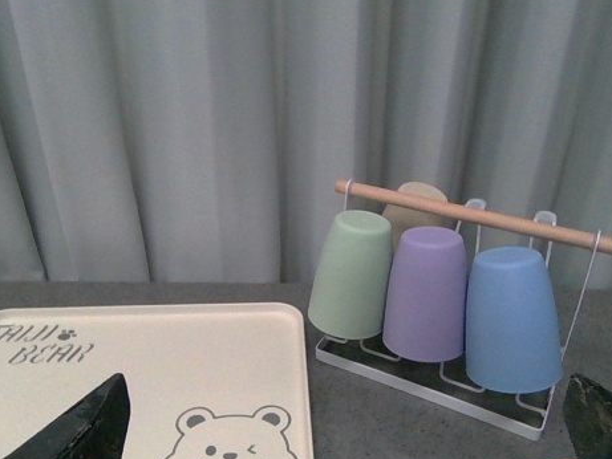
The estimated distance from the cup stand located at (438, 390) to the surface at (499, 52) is 0.381 m.
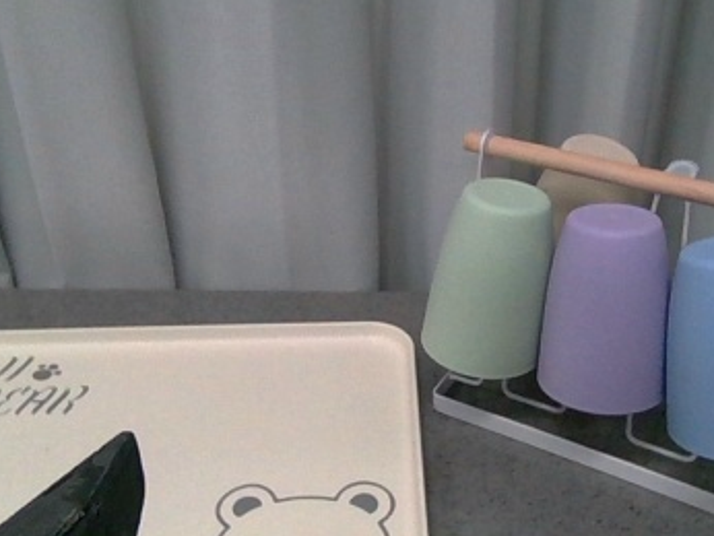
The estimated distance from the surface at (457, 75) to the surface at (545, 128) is 0.095 m.
